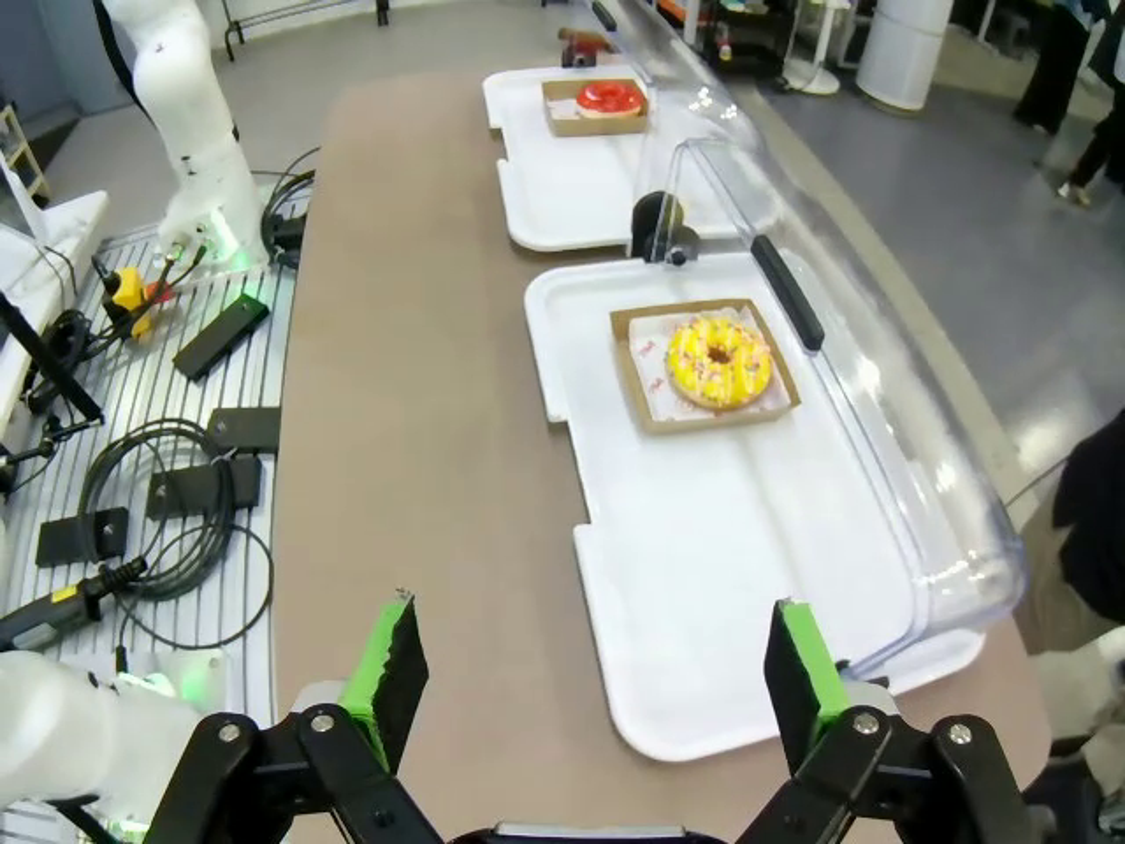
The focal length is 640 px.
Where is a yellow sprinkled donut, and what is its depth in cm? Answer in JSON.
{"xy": [721, 364], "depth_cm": 53.9}
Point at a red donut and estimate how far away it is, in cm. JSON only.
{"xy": [603, 97], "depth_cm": 81.2}
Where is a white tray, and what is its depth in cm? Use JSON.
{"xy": [712, 526], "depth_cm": 48.8}
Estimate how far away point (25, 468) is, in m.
0.68
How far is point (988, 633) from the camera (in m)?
0.43
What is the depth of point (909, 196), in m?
2.23
